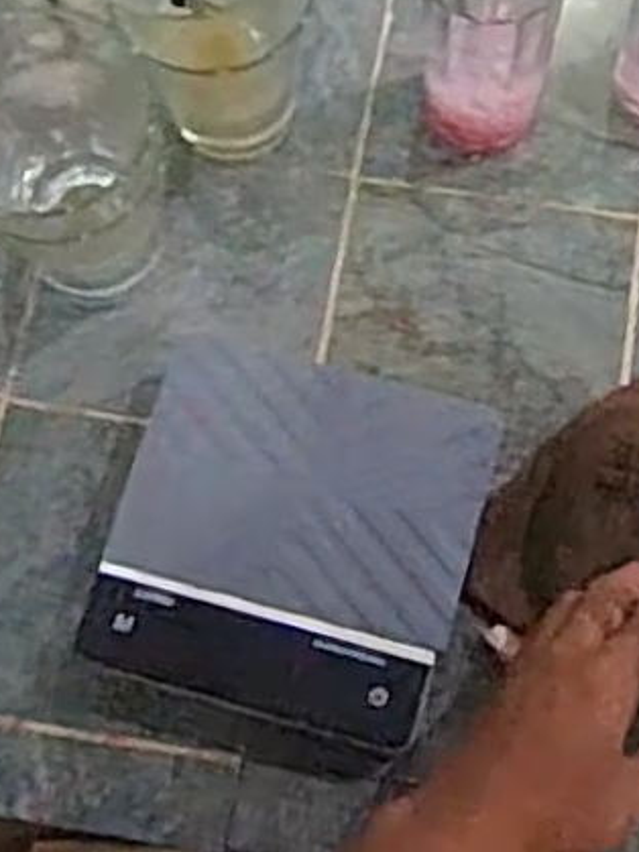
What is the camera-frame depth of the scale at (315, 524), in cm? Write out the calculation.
Edges: (349, 370), (239, 708)
Physical span across the view ≈ 16.2 cm
Span in the image = sqrt((349 - 239)^2 + (708 - 370)^2) = 355 px
Focal length ≈ 1320 px
Depth = focal length * physical span / span in the image = 1320 * 16.2 / 355 = 60.2 cm
